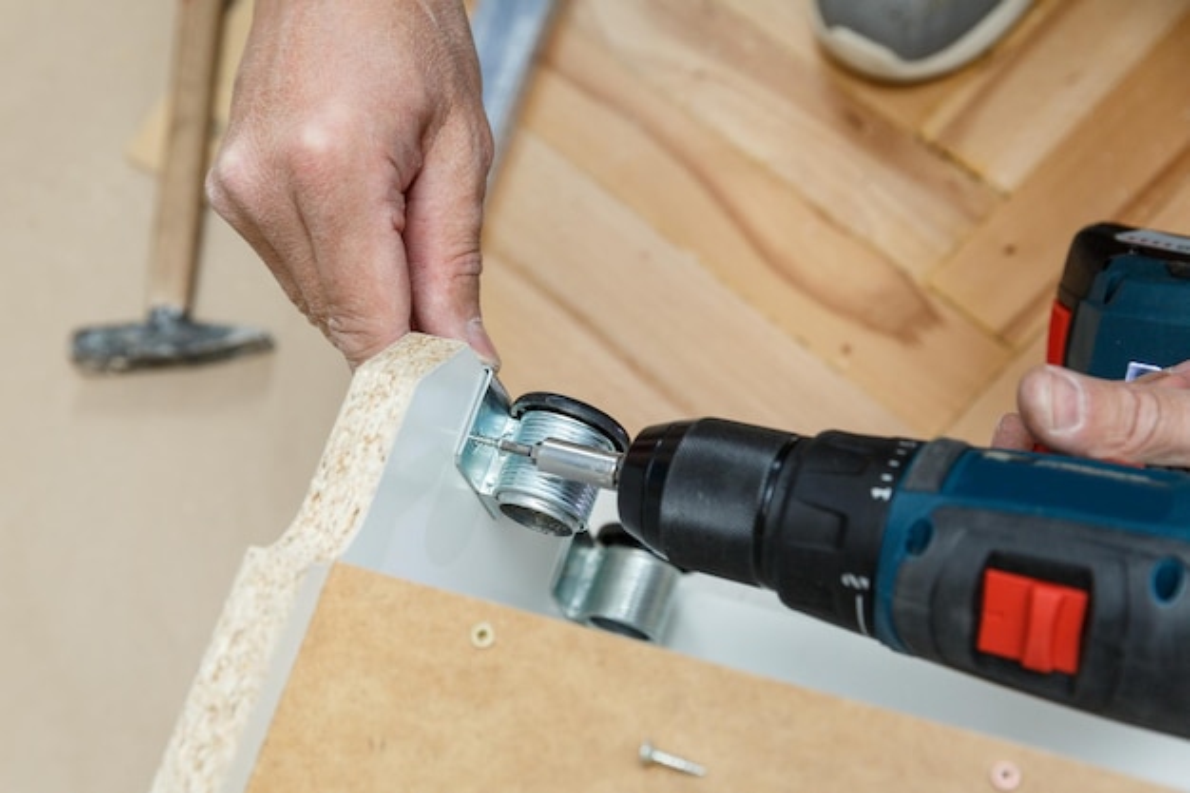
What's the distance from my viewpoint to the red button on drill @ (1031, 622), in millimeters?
493 millimeters.
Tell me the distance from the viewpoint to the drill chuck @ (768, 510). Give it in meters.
It's about 0.535 meters away.
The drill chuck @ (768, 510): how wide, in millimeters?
47 millimeters, roughly.
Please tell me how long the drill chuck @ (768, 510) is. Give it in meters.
Around 0.082 meters long.
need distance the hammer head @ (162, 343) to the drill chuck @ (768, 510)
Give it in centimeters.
Somewhere around 59.0 centimeters.
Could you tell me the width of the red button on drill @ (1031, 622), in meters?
Best guess: 0.031 meters.
